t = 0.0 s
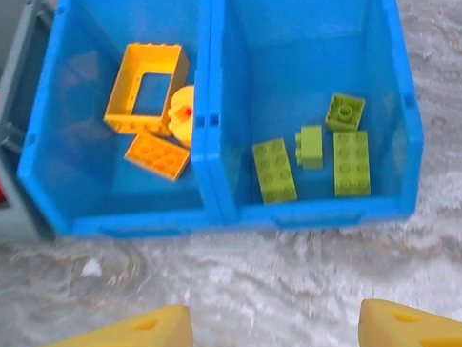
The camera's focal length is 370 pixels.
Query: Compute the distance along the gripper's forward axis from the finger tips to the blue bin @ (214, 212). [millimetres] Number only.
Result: 190
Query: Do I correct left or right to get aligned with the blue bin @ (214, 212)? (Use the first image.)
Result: left
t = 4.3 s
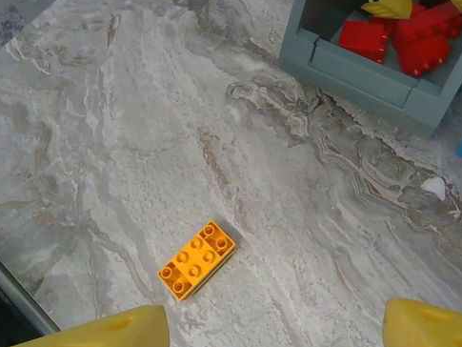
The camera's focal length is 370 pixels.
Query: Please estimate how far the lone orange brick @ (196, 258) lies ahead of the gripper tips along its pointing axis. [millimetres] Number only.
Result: 179
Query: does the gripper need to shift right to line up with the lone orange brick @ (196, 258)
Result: no
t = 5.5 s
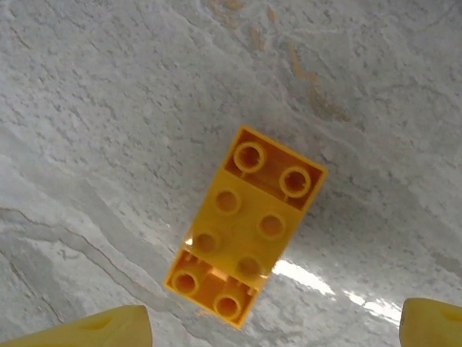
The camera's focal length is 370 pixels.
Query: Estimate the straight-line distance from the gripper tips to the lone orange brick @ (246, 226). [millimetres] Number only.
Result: 36
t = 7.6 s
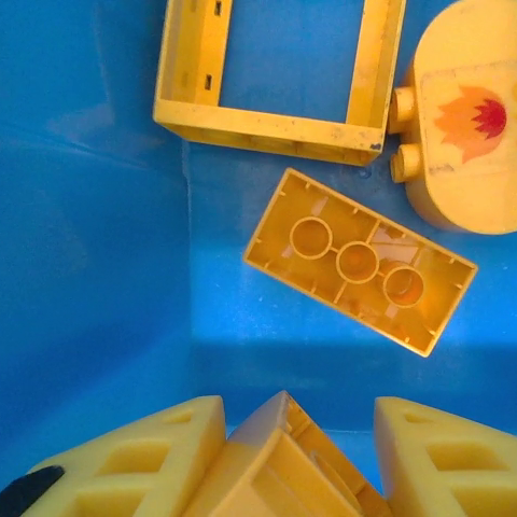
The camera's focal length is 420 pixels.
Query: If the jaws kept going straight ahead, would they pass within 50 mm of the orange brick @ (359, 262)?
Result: yes
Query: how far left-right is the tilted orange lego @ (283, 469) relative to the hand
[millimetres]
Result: left 3
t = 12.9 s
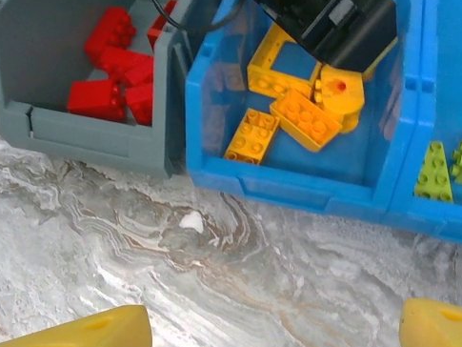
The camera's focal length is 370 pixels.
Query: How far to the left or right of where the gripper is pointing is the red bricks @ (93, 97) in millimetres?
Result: left 164
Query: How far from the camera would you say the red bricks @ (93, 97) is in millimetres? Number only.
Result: 342
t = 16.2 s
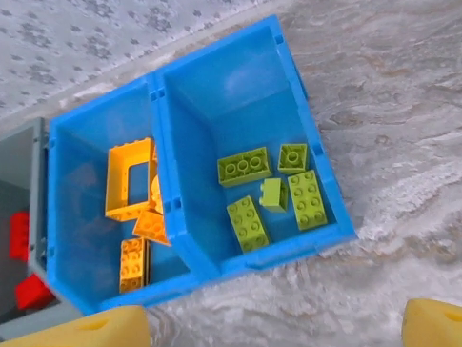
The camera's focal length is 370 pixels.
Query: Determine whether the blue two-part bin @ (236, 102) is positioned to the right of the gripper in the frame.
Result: no
